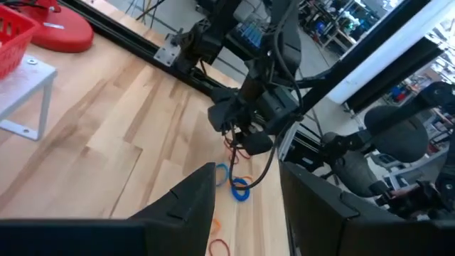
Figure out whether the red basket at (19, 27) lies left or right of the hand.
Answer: Left.
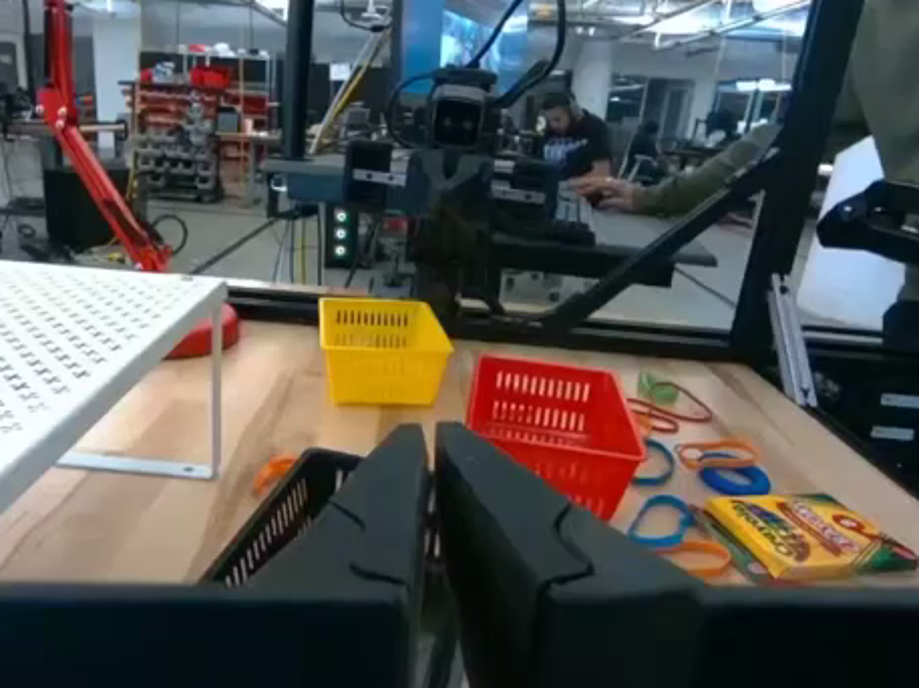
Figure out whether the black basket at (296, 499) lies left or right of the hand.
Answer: Left.
